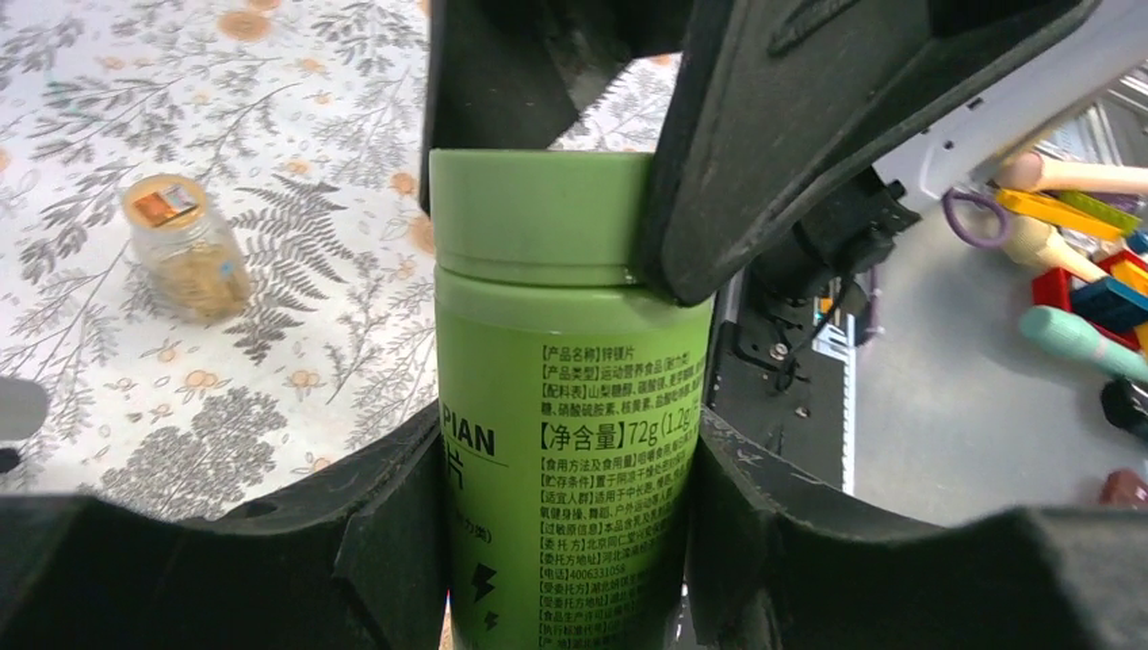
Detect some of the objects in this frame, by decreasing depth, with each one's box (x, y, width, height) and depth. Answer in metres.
1. beige plastic toy: [995, 152, 153, 42]; 0.691 m
2. yellow plastic toy: [996, 190, 126, 51]; 0.652 m
3. beige plastic toy: [1002, 215, 105, 68]; 0.625 m
4. red toy block: [1032, 252, 116, 99]; 0.624 m
5. blue toy block: [1069, 278, 79, 55]; 0.588 m
6. clear plastic jar: [122, 175, 130, 149]; 0.327 m

